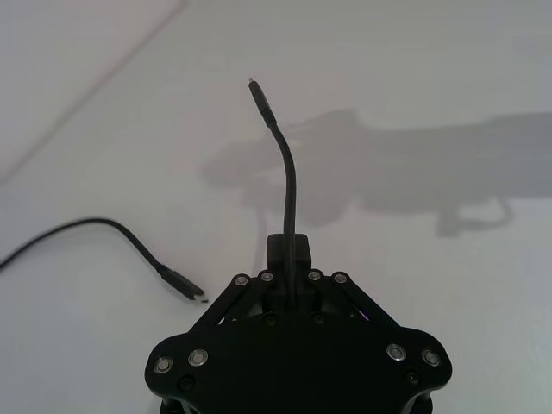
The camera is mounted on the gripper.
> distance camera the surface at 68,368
0.210 m
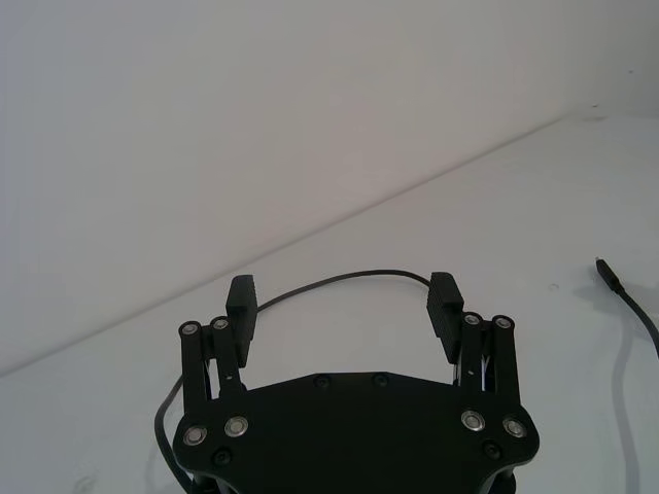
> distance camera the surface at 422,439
0.094 m
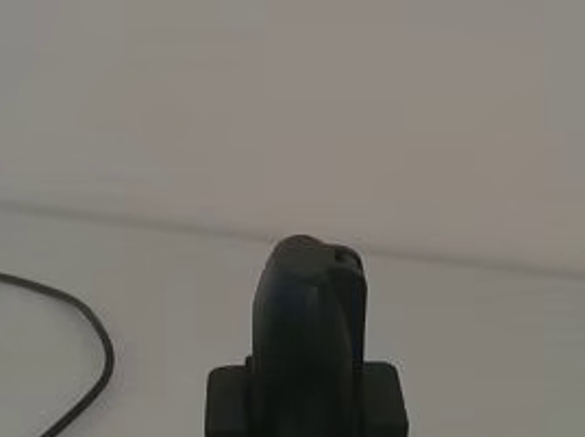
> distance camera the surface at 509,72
0.498 m
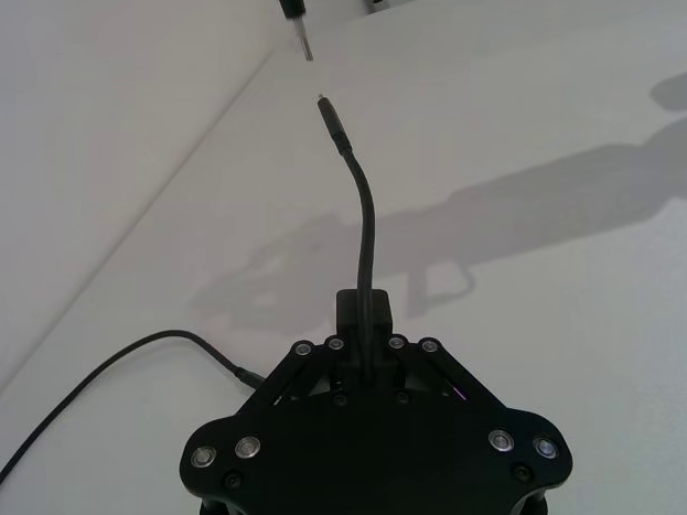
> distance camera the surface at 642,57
0.393 m
